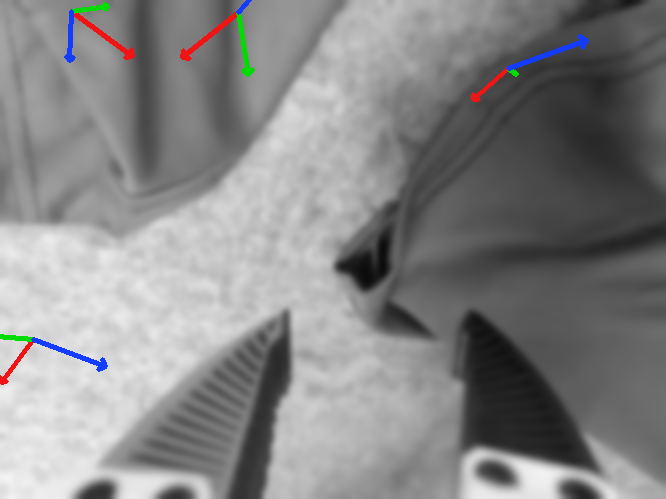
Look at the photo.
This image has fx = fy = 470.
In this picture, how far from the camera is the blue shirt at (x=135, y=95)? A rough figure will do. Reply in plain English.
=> Relative to the camera, the blue shirt at (x=135, y=95) sits at a depth of 15 cm.
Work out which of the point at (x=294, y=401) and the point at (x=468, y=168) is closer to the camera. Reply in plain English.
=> The point at (x=294, y=401) and the point at (x=468, y=168) differ in depth, and the closer of them is the point at (x=468, y=168).
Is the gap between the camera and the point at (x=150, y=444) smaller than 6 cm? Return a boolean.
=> false
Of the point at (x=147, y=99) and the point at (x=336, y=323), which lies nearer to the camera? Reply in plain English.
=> When the point at (x=147, y=99) and the point at (x=336, y=323) are compared by distance to the camera, the closer is the point at (x=147, y=99).
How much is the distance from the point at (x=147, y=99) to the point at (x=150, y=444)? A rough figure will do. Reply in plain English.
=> The straight-line distance between the point at (x=147, y=99) and the point at (x=150, y=444) is 11 cm.
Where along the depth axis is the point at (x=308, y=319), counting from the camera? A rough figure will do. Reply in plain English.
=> The photo places the point at (x=308, y=319) at a depth of 20 cm.
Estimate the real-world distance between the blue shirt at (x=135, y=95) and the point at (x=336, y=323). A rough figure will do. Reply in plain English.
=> The distance of the blue shirt at (x=135, y=95) from the point at (x=336, y=323) is about 12 cm.
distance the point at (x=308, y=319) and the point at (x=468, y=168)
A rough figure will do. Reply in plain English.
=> Measured point to point, the point at (x=308, y=319) and the point at (x=468, y=168) are 9 cm apart.
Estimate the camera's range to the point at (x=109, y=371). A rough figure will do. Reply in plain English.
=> The scene depth at the point at (x=109, y=371) is 21 cm.
